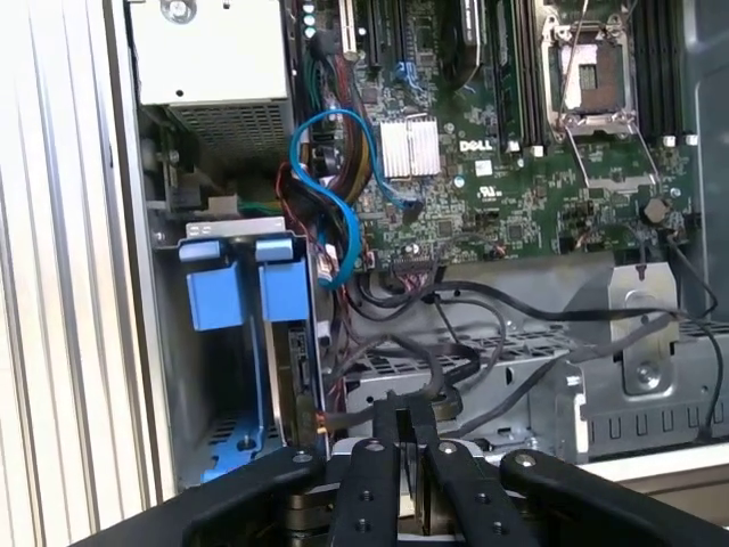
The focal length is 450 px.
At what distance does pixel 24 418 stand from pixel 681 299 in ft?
1.77

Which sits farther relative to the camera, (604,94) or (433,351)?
(604,94)

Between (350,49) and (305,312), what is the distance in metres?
0.22

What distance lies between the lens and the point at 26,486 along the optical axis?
0.34 m

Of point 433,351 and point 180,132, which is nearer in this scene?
point 180,132

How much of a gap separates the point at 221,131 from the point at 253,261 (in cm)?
7.1

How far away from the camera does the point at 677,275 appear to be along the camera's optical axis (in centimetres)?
37.7

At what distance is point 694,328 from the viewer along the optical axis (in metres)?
0.33

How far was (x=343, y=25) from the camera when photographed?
1.067 ft

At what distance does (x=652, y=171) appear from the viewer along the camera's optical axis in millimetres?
372

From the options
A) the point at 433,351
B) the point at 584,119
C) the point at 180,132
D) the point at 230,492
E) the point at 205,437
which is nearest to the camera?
the point at 230,492

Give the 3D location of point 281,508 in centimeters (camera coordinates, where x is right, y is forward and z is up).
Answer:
(-1.9, 10.4, -5.3)

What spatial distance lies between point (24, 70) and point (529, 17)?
0.38 metres

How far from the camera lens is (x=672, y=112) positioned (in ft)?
1.20

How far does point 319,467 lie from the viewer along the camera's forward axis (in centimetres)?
10.8

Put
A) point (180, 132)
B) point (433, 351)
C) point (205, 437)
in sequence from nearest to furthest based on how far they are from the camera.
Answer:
point (180, 132)
point (205, 437)
point (433, 351)

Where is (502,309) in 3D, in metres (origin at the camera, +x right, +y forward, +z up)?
(0.113, 0.370, -0.025)

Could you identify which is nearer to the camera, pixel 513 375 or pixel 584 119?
pixel 513 375

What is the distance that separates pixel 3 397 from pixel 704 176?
58.5 centimetres

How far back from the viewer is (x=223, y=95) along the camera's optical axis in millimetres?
192

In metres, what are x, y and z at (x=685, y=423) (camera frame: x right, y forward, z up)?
(0.211, 0.294, -0.095)

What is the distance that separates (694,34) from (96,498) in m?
0.61

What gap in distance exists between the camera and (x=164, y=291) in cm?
21.0
